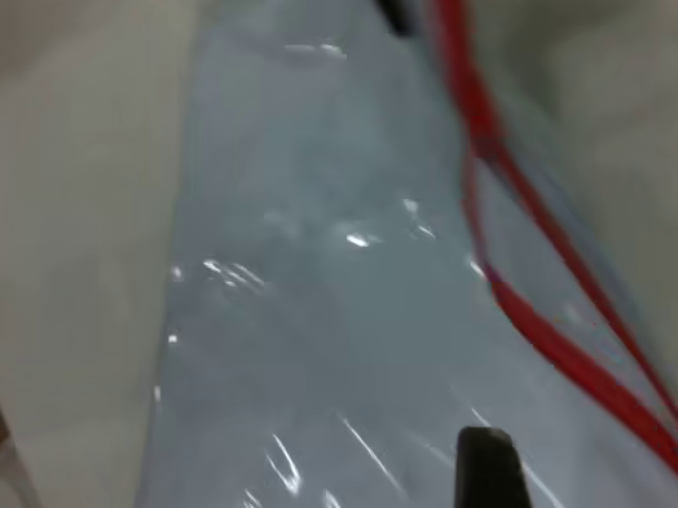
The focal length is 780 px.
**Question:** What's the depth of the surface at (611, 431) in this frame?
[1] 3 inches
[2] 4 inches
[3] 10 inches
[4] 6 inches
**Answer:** 3

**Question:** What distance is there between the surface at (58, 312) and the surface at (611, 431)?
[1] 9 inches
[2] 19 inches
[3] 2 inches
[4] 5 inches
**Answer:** 1

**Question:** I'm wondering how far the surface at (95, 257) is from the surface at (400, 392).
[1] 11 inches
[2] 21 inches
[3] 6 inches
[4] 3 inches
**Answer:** 3

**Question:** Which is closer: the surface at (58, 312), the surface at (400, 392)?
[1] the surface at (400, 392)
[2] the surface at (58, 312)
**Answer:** 1

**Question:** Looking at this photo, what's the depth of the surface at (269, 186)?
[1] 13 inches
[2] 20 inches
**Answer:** 1

